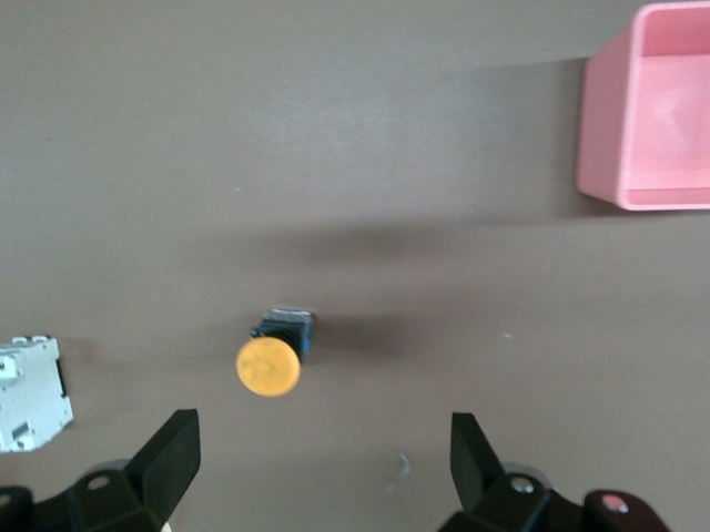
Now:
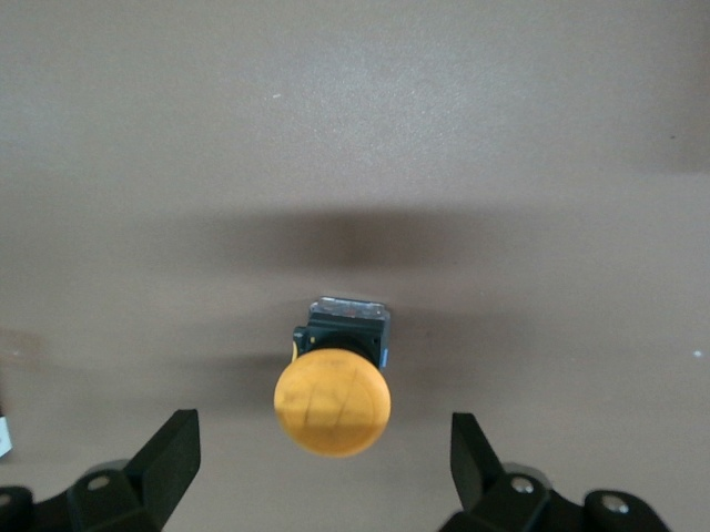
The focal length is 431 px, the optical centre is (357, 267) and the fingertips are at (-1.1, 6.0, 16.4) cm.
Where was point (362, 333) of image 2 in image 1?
[291, 329]
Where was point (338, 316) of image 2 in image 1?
[279, 321]
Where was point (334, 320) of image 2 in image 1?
[276, 323]
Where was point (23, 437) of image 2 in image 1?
[81, 410]
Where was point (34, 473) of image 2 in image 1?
[89, 436]
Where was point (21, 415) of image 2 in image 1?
[79, 395]
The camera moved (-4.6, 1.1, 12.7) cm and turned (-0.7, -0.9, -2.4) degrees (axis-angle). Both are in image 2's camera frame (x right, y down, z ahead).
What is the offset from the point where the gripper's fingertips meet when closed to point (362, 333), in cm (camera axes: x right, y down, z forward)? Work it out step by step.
In image 1: (291, 329)
Lens distortion: small
Without the rotation = (291, 329) rotated by (0.7, 0.9, 2.4) degrees = (296, 321)
Disparity in x = 296 − 362 = -66 px
Pixels from centre = 296 − 357 = -61 px
Depth = (focal length × move right − pixels from centre × move ahead) / disparity = (431 × (-4.6) − (-61) × 12.7) / (-66) = (-1982.6 − (-774.7)) / (-66) = -1207.9 / (-66) = 18.3 cm
Right of the camera = (x − centre x) × depth / focal length = (362 − 357) × 18.3 / 431 = 0.2 cm
Down from the camera = (y − centre y) × depth / focal length = (333 − 267) × 18.3 / 431 = 2.8 cm
Offset = (right, down, depth) − fingertips = (0.2, 2.8, 18.3) − (-1.1, 6.0, 16.4) = (1.3, -3.2, 1.9) cm
Is that point where the fingertips would close? no
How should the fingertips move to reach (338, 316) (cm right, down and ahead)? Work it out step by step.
In image 1: (279, 321)
Lens distortion: small
Without the rotation = (279, 321) rotated by (0.7, 0.9, 2.4) degrees = (284, 312)
Disparity in x = 284 − 338 = -54 px
Pixels from centre = 284 − 357 = -73 px
Depth = (focal length × move right − pixels from centre × move ahead) / disparity = (431 × (-4.6) − (-73) × 12.7) / (-54) = (-1982.6 − (-927.1)) / (-54) = -1055.5 / (-54) = 19.5 cm
Right of the camera = (x − centre x) × depth / focal length = (338 − 357) × 19.5 / 431 = -0.9 cm
Down from the camera = (y − centre y) × depth / focal length = (316 − 267) × 19.5 / 431 = 2.2 cm
Offset = (right, down, depth) − fingertips = (-0.9, 2.2, 19.5) − (-1.1, 6.0, 16.4) = (0.2, -3.8, 3.1) cm
Is that point where the fingertips would close? no
